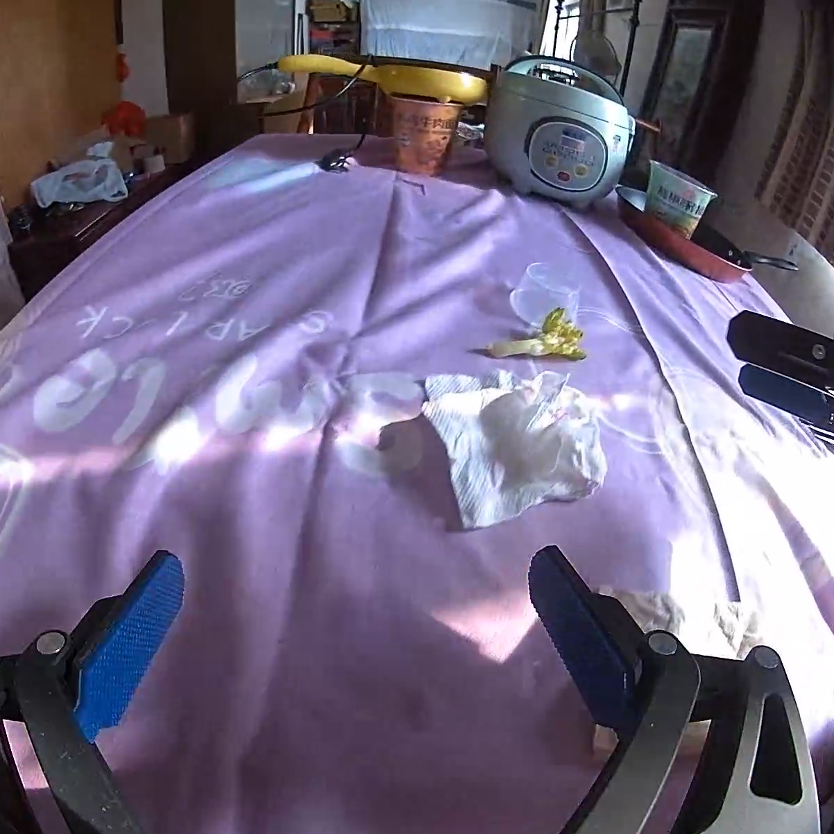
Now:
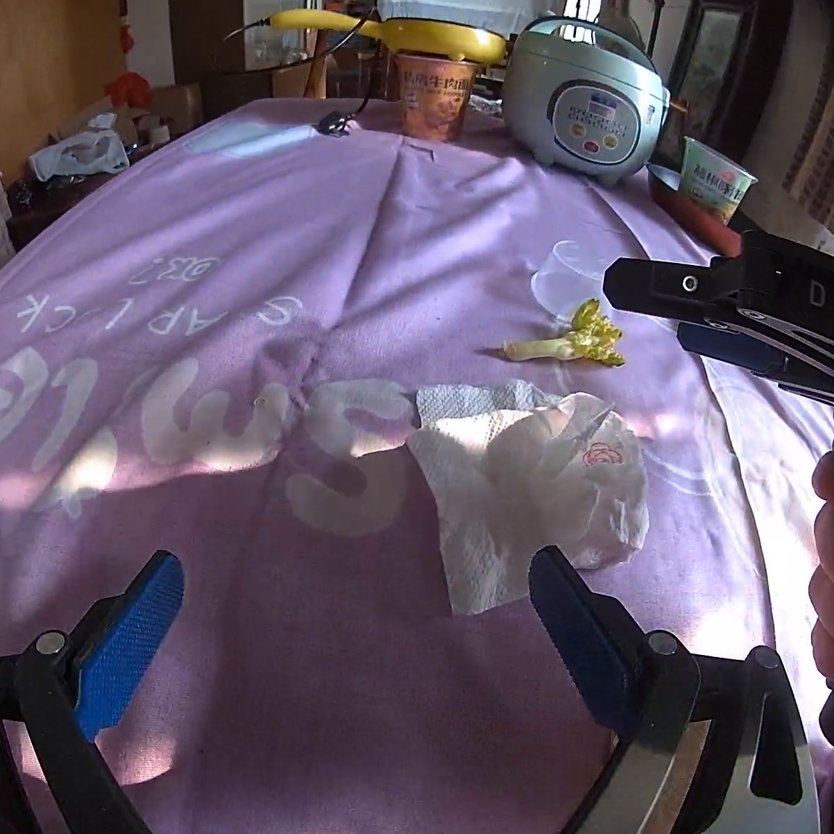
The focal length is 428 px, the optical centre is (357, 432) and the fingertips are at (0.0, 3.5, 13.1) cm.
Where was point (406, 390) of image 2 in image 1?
[417, 379]
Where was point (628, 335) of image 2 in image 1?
[591, 335]
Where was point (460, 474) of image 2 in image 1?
[462, 431]
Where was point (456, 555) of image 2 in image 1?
[463, 484]
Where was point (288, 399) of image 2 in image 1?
[328, 386]
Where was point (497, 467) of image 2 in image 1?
[488, 426]
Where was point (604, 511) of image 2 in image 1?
[568, 452]
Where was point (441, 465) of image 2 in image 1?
[448, 425]
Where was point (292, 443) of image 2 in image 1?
[335, 415]
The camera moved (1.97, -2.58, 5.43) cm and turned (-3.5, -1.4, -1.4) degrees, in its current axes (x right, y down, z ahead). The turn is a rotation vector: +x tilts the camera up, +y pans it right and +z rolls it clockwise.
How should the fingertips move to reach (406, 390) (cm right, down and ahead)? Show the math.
In image 1: (417, 379)
Lens distortion: small
Corrected for the turn = (417, 379) rotated by (3.5, 1.4, 1.4) degrees = (430, 354)
Shift in y = 354 − 390 = -36 px
Pixels from centre = 354 − 432 = -78 px
Depth = (focal length × move down − pixels from centre × move ahead) ÷ shift = (428 × (-2.58) − (-78) × 5.43) ÷ (-36) = (-1104.24 − (-423.54)) ÷ (-36) = -680.7 ÷ (-36) = 18.9 cm
Right of the camera = (x − centre x) × depth ÷ focal length = (406 − 357) × 18.9 ÷ 428 = 2.2 cm
Down from the camera = (y − centre y) × depth ÷ focal length = (390 − 432) × 18.9 ÷ 428 = -1.9 cm
Offset = (right, down, depth) − fingertips = (2.2, -1.9, 18.9) − (0.0, 3.5, 13.1) = (2.2, -5.4, 5.8) cm
Between the fingers? no
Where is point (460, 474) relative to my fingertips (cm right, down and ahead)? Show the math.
In image 1: (462, 431)
Lens distortion: small
Corrected for the turn = (462, 431) rotated by (3.5, 1.4, 1.4) degrees = (474, 407)
Shift in y = 407 − 474 = -67 px
Pixels from centre = 407 − 432 = -25 px
Depth = (focal length × move down − pixels from centre × move ahead) ÷ shift = (428 × (-2.58) − (-25) × 5.43) ÷ (-67) = (-1104.24 − (-135.75)) ÷ (-67) = -968.49 ÷ (-67) = 14.5 cm
Right of the camera ≈ 3.6 cm
Down from the camera ≈ 1.5 cm
Offset = (right, down, depth) − fingertips = (3.6, 1.5, 14.5) − (0.0, 3.5, 13.1) = (3.6, -2.0, 1.4) cm
Between the fingers? no
